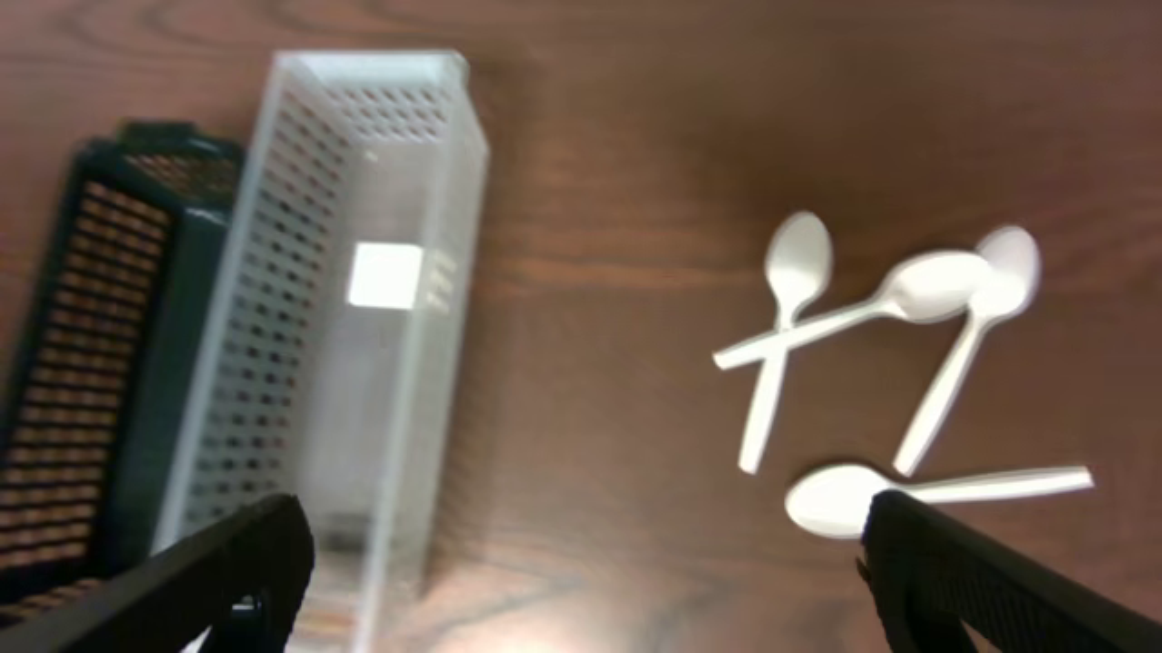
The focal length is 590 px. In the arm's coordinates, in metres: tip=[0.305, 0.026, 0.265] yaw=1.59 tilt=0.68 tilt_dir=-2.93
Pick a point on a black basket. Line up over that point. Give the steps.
Black basket: at (102, 363)
Spot straight below the gripper: (644, 487)
Error right in the image ≈ -0.361 m
Error up in the image ≈ 0.075 m
Image right, in the arm's axes = (cos(yaw), sin(yaw)) = (cos(1.59), sin(1.59)) = (-0.019, 1.000)
Image up, in the arm's axes = (-sin(yaw), cos(yaw)) = (-1.000, -0.019)
Move = error right × image right + error up × image up = -0.361 × (-0.019, 1.000) + 0.075 × (-1.000, -0.019) = (-0.068, -0.362) m
Target = tip + move = (0.305, 0.026) + (-0.068, -0.362) = (0.237, -0.336) m
Distance to move = √((-0.068)² + (-0.362)²) = 0.368 m
Lined up to begin with (within 0.02 m)? 0.368 ≥ 0.02, so no
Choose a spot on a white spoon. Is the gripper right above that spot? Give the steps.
White spoon: at (930, 283)
Spot straight below the gripper: (644, 487)
Error right in the image ≈ 0.175 m
Error up in the image ≈ 0.122 m
Image right, in the arm's axes = (cos(yaw), sin(yaw)) = (cos(1.59), sin(1.59)) = (-0.019, 1.000)
Image up, in the arm's axes = (-sin(yaw), cos(yaw)) = (-1.000, -0.019)
Move = error right × image right + error up × image up = 0.175 × (-0.019, 1.000) + 0.122 × (-1.000, -0.019) = (-0.125, 0.173) m
Target = tip + move = (0.305, 0.026) + (-0.125, 0.173) = (0.180, 0.199) m
Distance to move = √((-0.125)² + 0.173²) = 0.213 m
Lined up (within 0.02 m)? 0.213 ≥ 0.02, so no
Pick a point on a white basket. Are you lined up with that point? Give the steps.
White basket: at (324, 374)
Spot straight below the gripper: (644, 487)
Error right in the image ≈ -0.219 m
Error up in the image ≈ 0.071 m
Image right, in the arm's axes = (cos(yaw), sin(yaw)) = (cos(1.59), sin(1.59)) = (-0.019, 1.000)
Image up, in the arm's axes = (-sin(yaw), cos(yaw)) = (-1.000, -0.019)
Move = error right × image right + error up × image up = -0.219 × (-0.019, 1.000) + 0.071 × (-1.000, -0.019) = (-0.067, -0.220) m
Target = tip + move = (0.305, 0.026) + (-0.067, -0.220) = (0.238, -0.194) m
Distance to move = √((-0.067)² + (-0.220)²) = 0.230 m
Lined up (within 0.02 m)? 0.230 ≥ 0.02, so no
